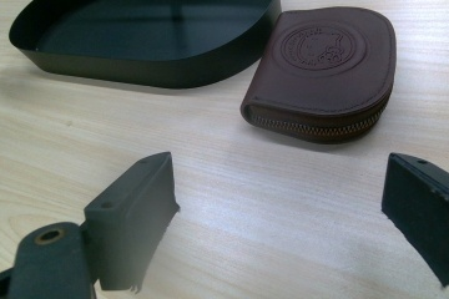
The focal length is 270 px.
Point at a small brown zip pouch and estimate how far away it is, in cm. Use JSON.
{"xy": [317, 96], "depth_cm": 15.5}
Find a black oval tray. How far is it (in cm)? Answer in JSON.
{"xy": [171, 44], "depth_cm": 25.7}
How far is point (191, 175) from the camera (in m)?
0.17
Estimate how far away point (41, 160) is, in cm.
20.9
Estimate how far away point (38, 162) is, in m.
0.21
